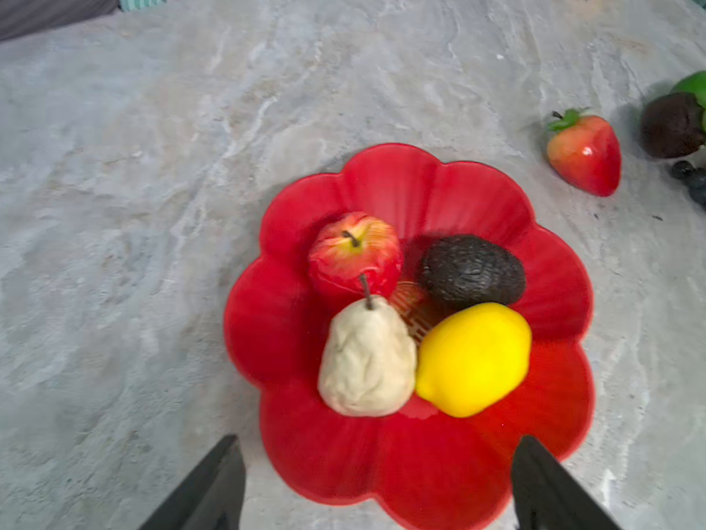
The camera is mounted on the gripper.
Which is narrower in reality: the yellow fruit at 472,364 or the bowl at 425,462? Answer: The yellow fruit.
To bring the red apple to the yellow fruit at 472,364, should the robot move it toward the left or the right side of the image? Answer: Right.
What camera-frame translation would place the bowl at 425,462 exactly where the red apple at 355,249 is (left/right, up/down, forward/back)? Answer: Left 46 mm / up 127 mm / forward 15 mm.
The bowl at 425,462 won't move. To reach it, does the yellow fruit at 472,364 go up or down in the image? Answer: Down.
